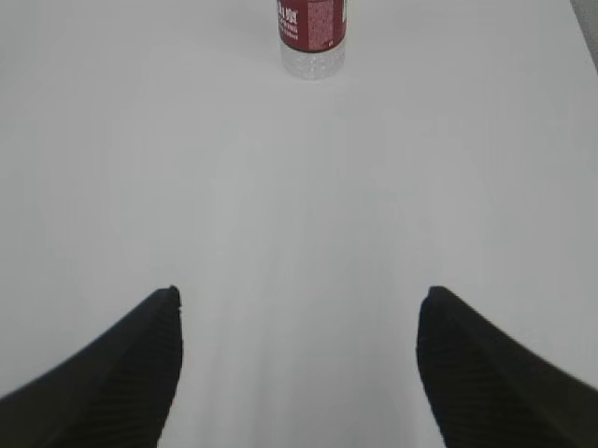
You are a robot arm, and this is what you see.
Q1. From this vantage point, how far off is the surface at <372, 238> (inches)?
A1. Roughly 14.1 inches from the viewpoint.

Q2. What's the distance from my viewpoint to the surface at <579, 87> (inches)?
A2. It's 17.1 inches away.

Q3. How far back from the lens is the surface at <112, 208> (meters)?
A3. About 0.381 meters from the camera.

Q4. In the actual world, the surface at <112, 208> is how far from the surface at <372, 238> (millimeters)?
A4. It comes to 214 millimeters.

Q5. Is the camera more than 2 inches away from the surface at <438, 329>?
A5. yes

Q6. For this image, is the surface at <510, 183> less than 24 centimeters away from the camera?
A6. no

